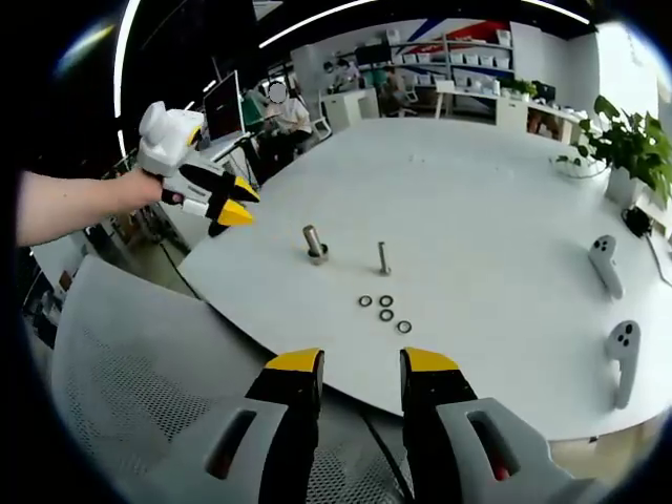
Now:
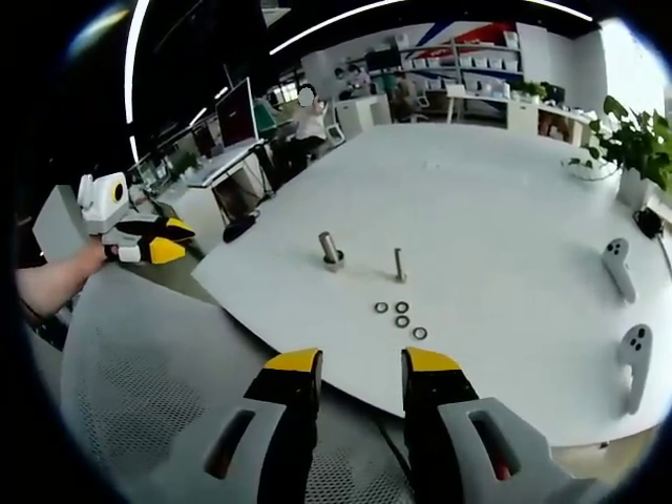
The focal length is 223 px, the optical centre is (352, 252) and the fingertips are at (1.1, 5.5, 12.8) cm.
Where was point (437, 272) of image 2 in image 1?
[421, 265]
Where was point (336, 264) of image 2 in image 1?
[320, 257]
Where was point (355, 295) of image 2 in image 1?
[339, 289]
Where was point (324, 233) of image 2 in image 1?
[309, 227]
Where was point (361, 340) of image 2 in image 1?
[347, 335]
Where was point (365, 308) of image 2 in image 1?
[349, 302]
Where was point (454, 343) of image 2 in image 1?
[440, 337]
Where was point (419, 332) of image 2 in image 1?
[403, 325]
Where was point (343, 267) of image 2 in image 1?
[328, 260]
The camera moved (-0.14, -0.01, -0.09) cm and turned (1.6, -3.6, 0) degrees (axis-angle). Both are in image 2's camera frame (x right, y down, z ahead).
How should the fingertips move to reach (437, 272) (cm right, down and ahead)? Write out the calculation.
Match in image 1: (421, 265)
Lens distortion: small
Without the rotation = (421, 265) rotated by (-1.6, 3.6, 0) degrees = (437, 272)
Shift in x = 437 - 437 = 0 px, too small to triangulate
Depth ≈ 31.5 cm
Right of the camera ≈ 12.6 cm
Down from the camera ≈ 3.0 cm
Offset = (right, down, depth) - fingertips = (12.6, 3.0, 31.5) - (1.1, 5.5, 12.8) = (11.5, -2.5, 18.7) cm
Between the fingers? no
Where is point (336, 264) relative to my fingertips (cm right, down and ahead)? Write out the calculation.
Match in image 1: (320, 257)
Lens distortion: small
Without the rotation = (320, 257) rotated by (-1.6, 3.6, 0) degrees = (334, 263)
Shift in x = 334 - 336 = -2 px, too small to triangulate
Depth ≈ 36.5 cm
Right of the camera = (x - centre x) * depth / focal length = (336 - 352) * 36.5 / 223 = -2.6 cm
Down from the camera = (y - centre y) * depth / focal length = (264 - 252) * 36.5 / 223 = 2.0 cm
Offset = (right, down, depth) - fingertips = (-2.6, 2.0, 36.5) - (1.1, 5.5, 12.8) = (-3.7, -3.5, 23.7) cm
Between the fingers? no
